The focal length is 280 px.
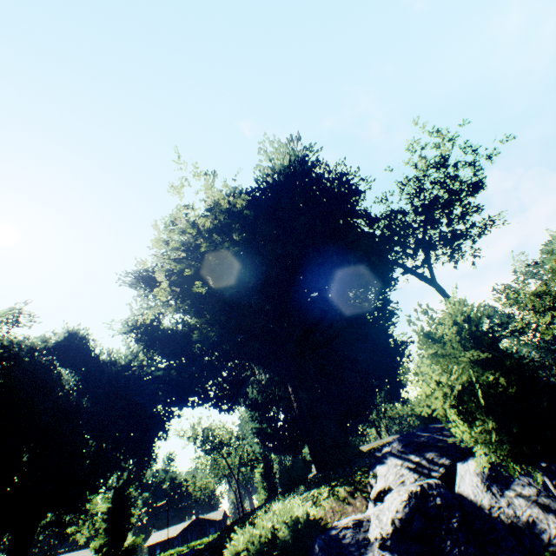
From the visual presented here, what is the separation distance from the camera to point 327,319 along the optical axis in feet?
111

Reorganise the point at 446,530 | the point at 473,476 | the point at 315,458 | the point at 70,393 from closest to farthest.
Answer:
the point at 446,530
the point at 473,476
the point at 315,458
the point at 70,393

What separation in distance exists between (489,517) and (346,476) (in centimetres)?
513

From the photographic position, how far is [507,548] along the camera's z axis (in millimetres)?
6281

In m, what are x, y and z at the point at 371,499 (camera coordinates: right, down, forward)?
(2.87, 6.79, 8.53)

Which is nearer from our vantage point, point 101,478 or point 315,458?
point 315,458

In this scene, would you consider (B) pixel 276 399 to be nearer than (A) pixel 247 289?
No

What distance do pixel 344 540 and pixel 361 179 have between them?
20.3 m

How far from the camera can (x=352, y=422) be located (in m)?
41.3

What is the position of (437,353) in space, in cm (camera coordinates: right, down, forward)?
(347, 163, 605)

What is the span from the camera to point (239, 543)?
799 cm

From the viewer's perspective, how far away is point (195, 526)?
247ft

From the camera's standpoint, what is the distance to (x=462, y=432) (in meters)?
5.41

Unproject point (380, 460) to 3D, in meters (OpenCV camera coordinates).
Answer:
(3.53, 6.33, 9.62)

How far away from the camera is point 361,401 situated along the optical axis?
125 feet

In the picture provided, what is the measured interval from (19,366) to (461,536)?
37089 mm

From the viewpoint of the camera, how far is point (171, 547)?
7650cm

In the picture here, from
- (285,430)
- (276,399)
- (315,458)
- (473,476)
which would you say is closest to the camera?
(473,476)

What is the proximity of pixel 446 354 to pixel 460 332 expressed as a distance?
0.65m

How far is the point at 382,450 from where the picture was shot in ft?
33.5

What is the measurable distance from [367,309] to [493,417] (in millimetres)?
30769

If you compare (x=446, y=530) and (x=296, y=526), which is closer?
(x=446, y=530)

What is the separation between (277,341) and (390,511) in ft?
52.6
